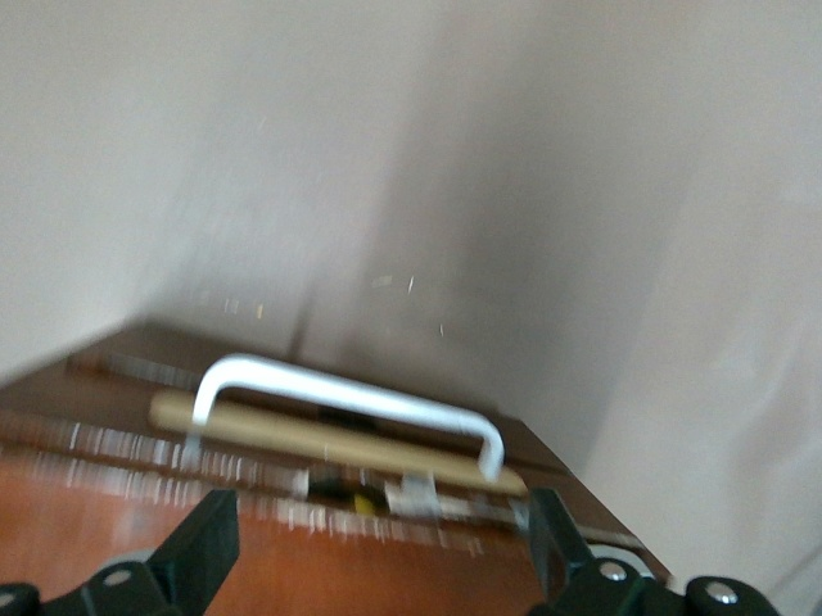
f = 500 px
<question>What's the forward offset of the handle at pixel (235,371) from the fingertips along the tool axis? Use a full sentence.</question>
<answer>In the gripper's forward direction, the gap from the tips to the handle at pixel (235,371) measures 8.5cm.</answer>
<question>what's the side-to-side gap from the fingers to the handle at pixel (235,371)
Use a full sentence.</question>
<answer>Laterally, the handle at pixel (235,371) lies away from the gripper tips by 7.9cm left.</answer>
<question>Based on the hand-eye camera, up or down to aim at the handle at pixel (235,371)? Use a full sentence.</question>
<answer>In the gripper's camera frame, the direction toward the handle at pixel (235,371) is up.</answer>
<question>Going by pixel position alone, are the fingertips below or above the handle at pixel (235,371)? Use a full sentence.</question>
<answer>In the image, the fingertips are below the handle at pixel (235,371).</answer>
